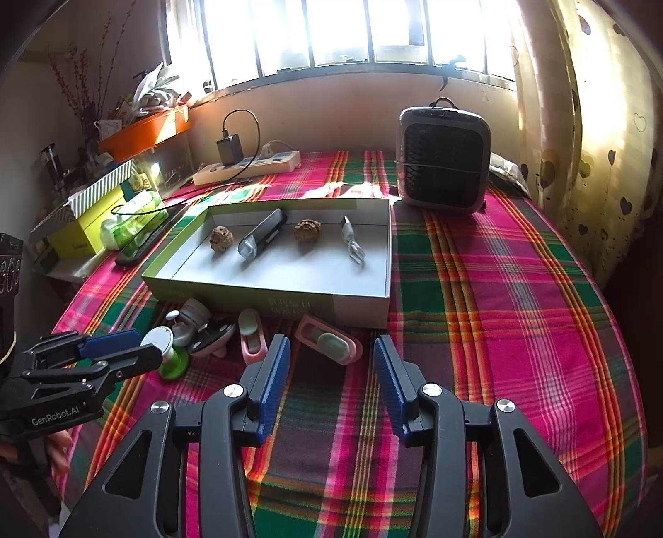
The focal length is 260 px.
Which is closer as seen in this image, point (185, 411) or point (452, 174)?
point (185, 411)

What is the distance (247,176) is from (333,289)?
388 millimetres

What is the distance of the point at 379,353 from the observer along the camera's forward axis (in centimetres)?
10.9

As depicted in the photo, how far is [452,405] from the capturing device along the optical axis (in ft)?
0.222

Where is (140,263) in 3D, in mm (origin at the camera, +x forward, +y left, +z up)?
(304, 283, 21)

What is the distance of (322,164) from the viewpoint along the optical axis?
492 millimetres

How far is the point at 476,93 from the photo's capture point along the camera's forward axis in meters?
0.402

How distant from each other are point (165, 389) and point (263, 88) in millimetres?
656

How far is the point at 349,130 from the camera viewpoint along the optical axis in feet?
1.768

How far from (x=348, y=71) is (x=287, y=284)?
0.530 metres

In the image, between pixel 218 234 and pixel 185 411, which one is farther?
pixel 218 234

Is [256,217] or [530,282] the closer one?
[530,282]

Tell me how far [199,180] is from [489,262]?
1.945 ft

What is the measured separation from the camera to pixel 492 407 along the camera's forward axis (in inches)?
2.56

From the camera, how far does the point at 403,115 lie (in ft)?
0.814

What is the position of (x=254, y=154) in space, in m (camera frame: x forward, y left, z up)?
(0.613, 0.204, 0.334)

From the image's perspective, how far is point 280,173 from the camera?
0.473 m

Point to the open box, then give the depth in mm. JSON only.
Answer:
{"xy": [290, 298], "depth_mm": 180}
